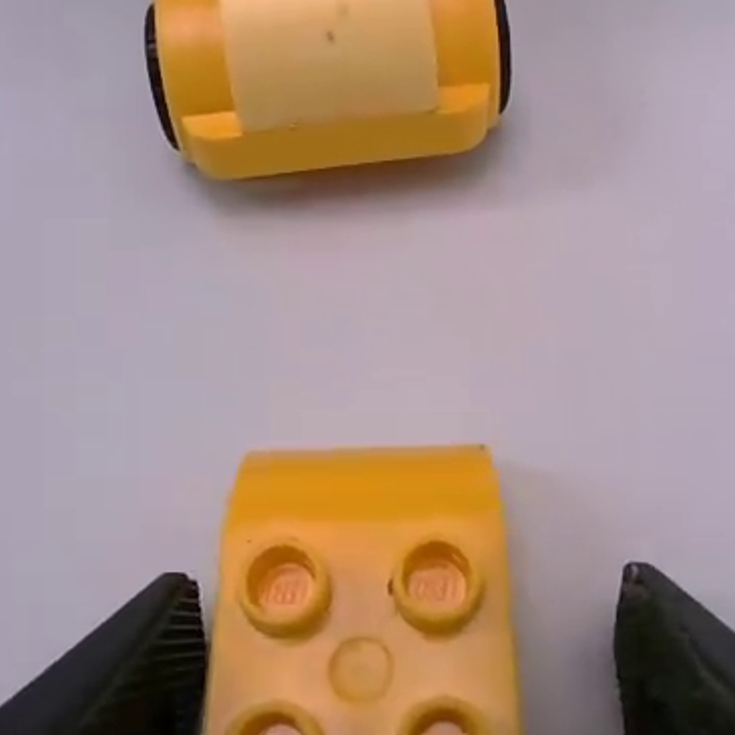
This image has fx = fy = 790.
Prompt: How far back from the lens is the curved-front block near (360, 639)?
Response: Maybe 3.1 inches.

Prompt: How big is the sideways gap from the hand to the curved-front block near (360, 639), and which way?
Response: Just about 0.2 inches to the left.

